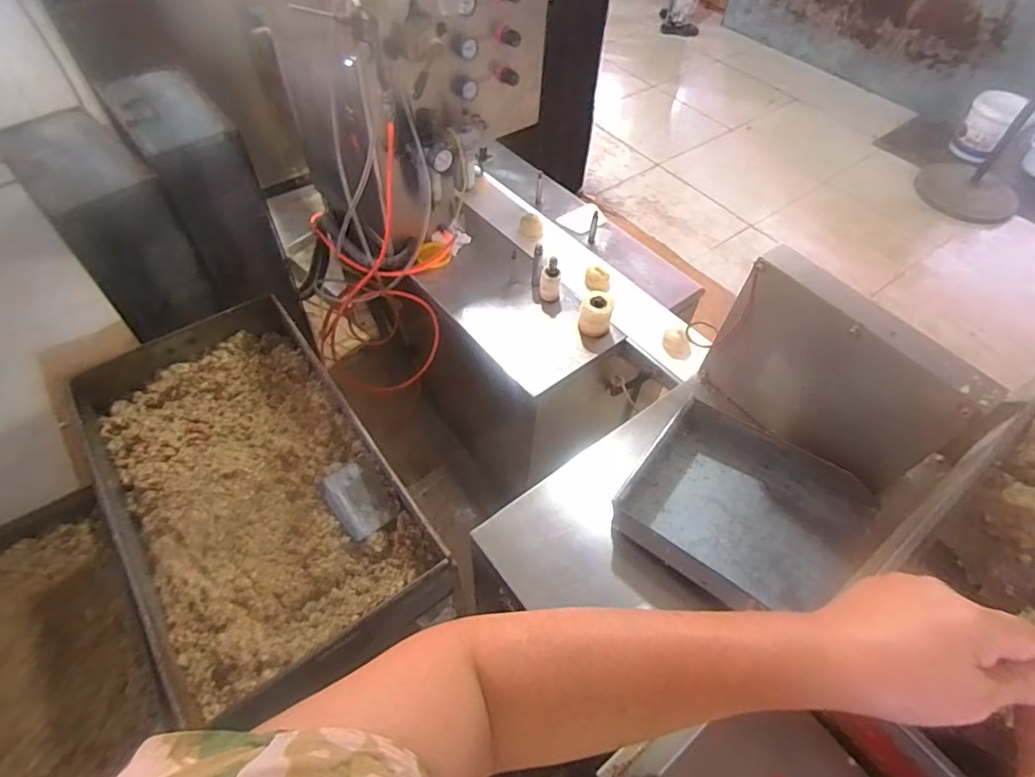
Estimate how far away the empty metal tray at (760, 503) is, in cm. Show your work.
Edges: (636, 467), (849, 574)
True span ≈ 28.9 cm
Span in pixels = √((849 - 636)² + (574 - 467)²) = 238 px
Focal length ≈ 550 px
Distance from the camera = focal length × true span / span in pixels = 550 × 28.9 / 238 = 66.8 cm
